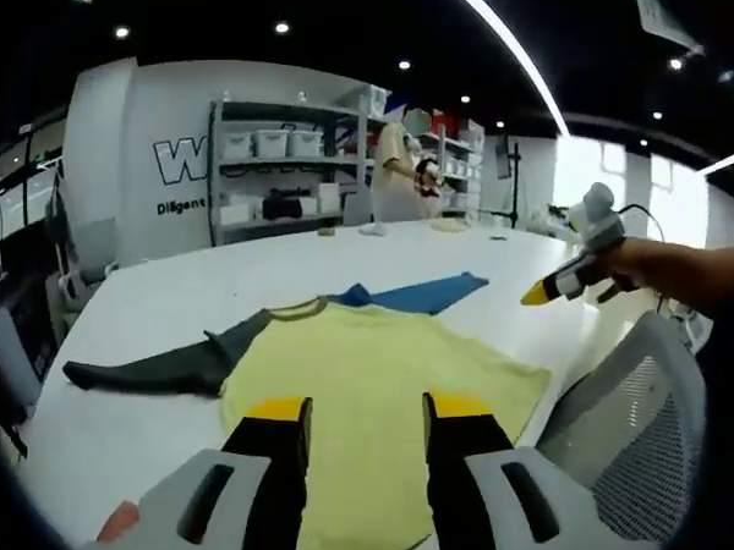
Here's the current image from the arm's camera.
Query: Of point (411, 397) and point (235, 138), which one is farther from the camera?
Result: point (235, 138)
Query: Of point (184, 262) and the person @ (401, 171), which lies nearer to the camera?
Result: point (184, 262)
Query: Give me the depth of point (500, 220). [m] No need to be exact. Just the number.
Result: 1.8
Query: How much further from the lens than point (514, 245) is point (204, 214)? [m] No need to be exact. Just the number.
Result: 1.0
